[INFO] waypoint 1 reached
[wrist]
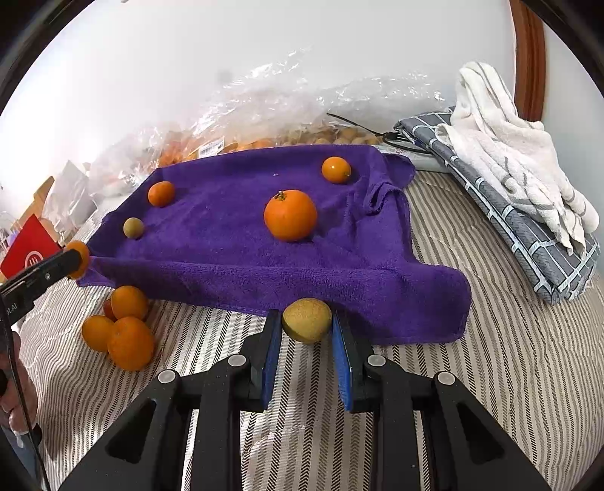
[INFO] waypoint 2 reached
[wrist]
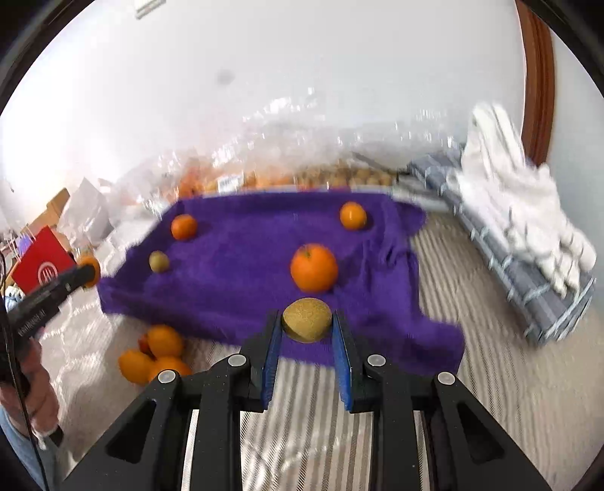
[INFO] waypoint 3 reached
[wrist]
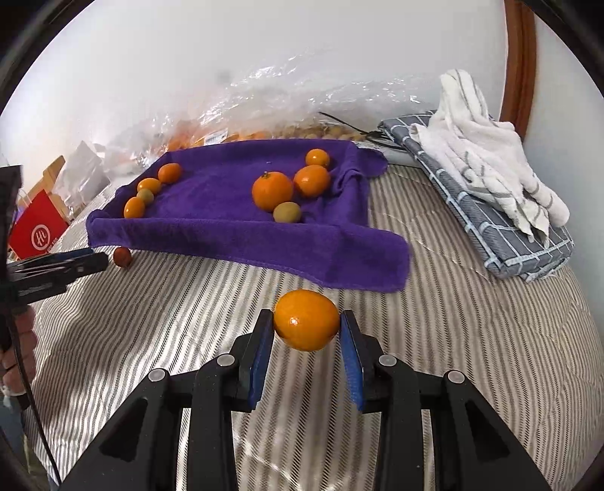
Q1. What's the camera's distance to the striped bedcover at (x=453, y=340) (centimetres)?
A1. approx. 13.2 centimetres

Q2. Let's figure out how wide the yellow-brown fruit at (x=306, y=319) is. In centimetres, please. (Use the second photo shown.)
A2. approx. 2.4 centimetres

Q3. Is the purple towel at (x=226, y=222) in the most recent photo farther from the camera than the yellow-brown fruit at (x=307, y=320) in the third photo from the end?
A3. yes

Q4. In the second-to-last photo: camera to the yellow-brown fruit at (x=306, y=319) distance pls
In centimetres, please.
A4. approx. 10.4 centimetres

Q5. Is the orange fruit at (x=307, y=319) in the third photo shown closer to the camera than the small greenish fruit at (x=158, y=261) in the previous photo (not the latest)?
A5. yes

